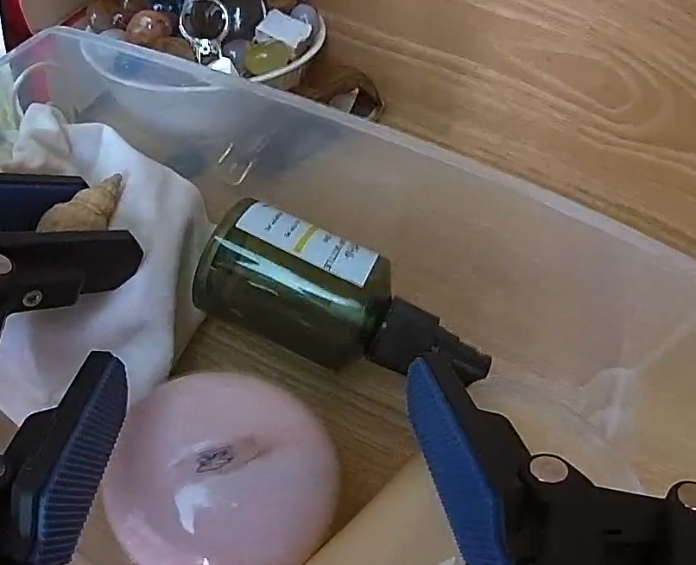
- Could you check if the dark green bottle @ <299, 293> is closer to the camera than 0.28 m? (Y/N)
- Y
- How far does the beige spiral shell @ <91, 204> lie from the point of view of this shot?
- 14.0 cm
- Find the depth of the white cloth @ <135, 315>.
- 14.3 cm
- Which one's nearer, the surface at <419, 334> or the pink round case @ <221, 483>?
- the pink round case @ <221, 483>
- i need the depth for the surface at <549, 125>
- 24.7 cm
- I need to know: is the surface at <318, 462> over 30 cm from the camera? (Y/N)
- N
